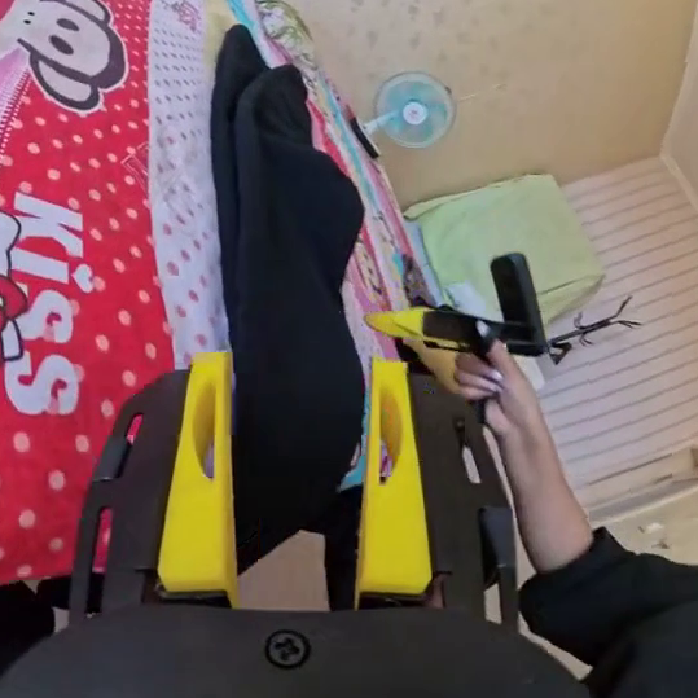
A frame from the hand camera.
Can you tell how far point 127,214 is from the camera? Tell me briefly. The range from the camera to point 127,214 is 23.3 cm.
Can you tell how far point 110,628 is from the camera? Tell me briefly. The range from the camera to point 110,628 is 4.0 cm.
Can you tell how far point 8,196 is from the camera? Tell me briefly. The range from the camera to point 8,196 is 14.2 cm.
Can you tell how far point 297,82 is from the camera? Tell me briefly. The range from the camera to point 297,82 is 68.0 cm.
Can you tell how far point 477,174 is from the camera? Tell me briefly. The range from the camera to point 477,174 is 247.3 cm.
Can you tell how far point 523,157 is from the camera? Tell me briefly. The range from the camera to point 523,157 is 234.3 cm.
